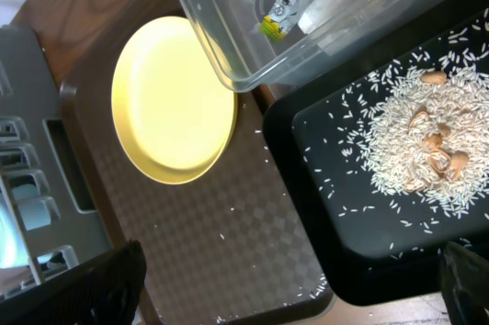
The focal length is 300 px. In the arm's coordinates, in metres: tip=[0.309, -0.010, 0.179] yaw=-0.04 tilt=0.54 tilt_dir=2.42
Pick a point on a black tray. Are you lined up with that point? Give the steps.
Black tray: at (373, 279)
Spot straight below the gripper: (377, 179)
Offset right in the image ~ 0.001 m
Offset up in the image ~ -0.092 m
Image right, in the arm's axes = (cos(yaw), sin(yaw)) = (cos(-0.04), sin(-0.04)) = (0.999, -0.040)
Image up, in the arm's axes = (-sin(yaw), cos(yaw)) = (0.040, 0.999)
Move = offset right * image right + offset up * image up = 0.001 * (0.999, -0.040) + (-0.092) * (0.040, 0.999) = (-0.003, -0.092) m
Target = tip + move = (0.309, -0.010) + (-0.003, -0.092) = (0.306, -0.102) m
Length of the move = sqrt((-0.003)**2 + (-0.092)**2) = 0.092 m
Lined up (within 0.02 m)? 0.092 >= 0.02, so no
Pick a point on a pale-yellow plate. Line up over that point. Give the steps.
Pale-yellow plate: at (173, 103)
Spot straight below the gripper: (377, 179)
Offset right in the image ~ -0.234 m
Offset up in the image ~ 0.073 m
Image right, in the arm's axes = (cos(yaw), sin(yaw)) = (cos(-0.04), sin(-0.04)) = (0.999, -0.040)
Image up, in the arm's axes = (-sin(yaw), cos(yaw)) = (0.040, 0.999)
Move = offset right * image right + offset up * image up = -0.234 * (0.999, -0.040) + 0.073 * (0.040, 0.999) = (-0.231, 0.082) m
Target = tip + move = (0.309, -0.010) + (-0.231, 0.082) = (0.078, 0.072) m
Length of the move = sqrt((-0.231)**2 + 0.082**2) = 0.245 m
Lined up before moving (within 0.02 m)? 0.245 >= 0.02, so no
